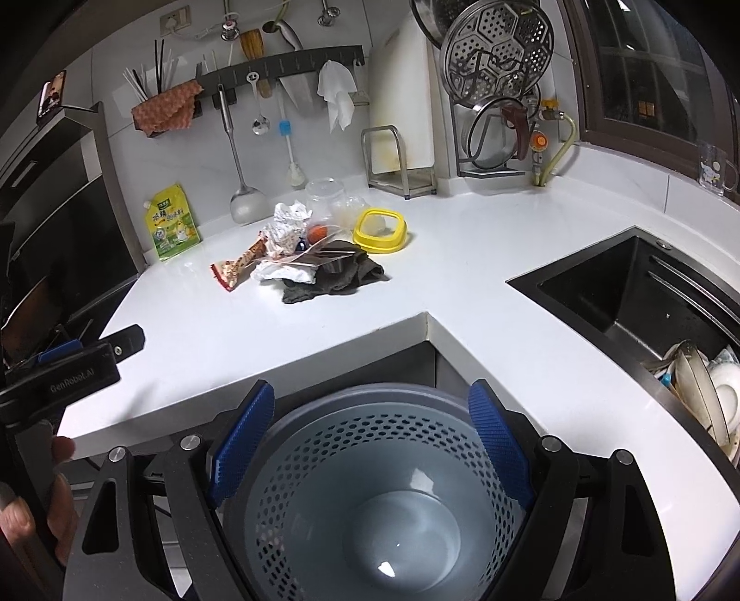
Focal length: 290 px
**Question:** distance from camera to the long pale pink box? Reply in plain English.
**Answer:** I can't spot any long pale pink box.

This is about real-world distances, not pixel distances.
**Question:** Quick check: how far is the point at (342, 384) from the point at (468, 167)? Reply in plain English.
**Answer:** The straight-line distance between the point at (342, 384) and the point at (468, 167) is 526 mm.

**Question:** In this picture, how far from the camera is the grey perforated bin @ (370, 499)? Reply in plain English.
**Answer:** The distance from the camera to the grey perforated bin @ (370, 499) is 368 mm.

**Question:** How far is it from the lid rack @ (493, 174) over to the point at (477, 383)? Reply in plain English.
**Answer:** The distance of the lid rack @ (493, 174) from the point at (477, 383) is about 548 mm.

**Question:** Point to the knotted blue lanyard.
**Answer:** I'd need a view that shows the knotted blue lanyard, and this one doesn't.

**Question:** Give the 3D distance separating the point at (163, 317) and the point at (451, 119). Reply in plain English.
**Answer:** Measured point to point, the point at (163, 317) and the point at (451, 119) are 637 mm apart.

